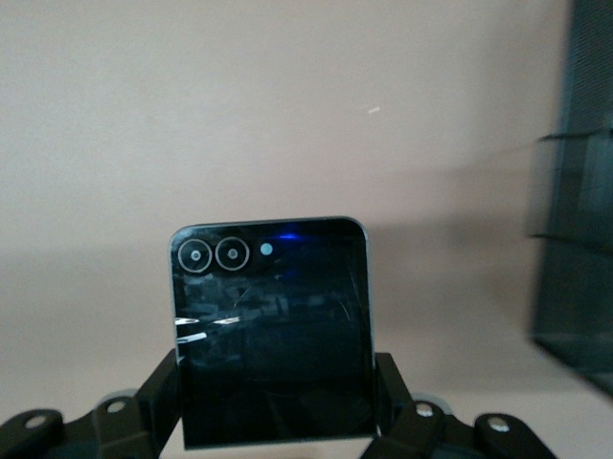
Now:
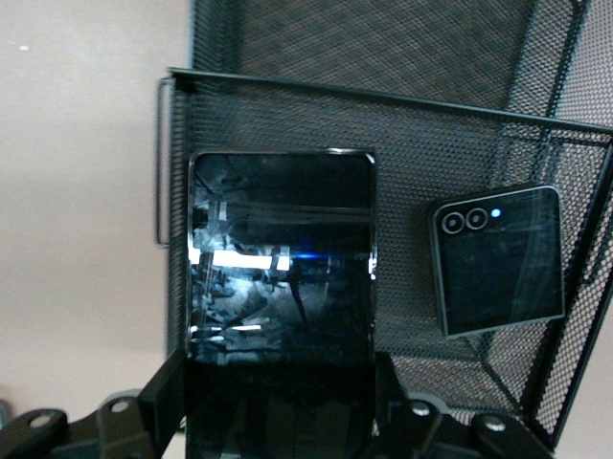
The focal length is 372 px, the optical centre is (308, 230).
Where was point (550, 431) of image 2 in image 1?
out of view
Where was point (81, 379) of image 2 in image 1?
hidden
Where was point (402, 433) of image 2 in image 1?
on the gripper
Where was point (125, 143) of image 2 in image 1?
[456, 184]
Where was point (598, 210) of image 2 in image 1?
out of view
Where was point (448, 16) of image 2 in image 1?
out of view
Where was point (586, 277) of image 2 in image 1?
out of view
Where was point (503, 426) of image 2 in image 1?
on the gripper
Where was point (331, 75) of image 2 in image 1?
out of view
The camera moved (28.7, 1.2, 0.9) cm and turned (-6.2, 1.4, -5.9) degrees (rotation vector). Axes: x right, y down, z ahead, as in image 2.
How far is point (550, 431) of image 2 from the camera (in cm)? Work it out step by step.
Match in image 1: out of view, so can't triangulate
Depth by eye: about 23.3 cm
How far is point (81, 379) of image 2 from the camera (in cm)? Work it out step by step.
Match in image 1: hidden, so can't triangulate
Depth by eye: about 37.4 cm
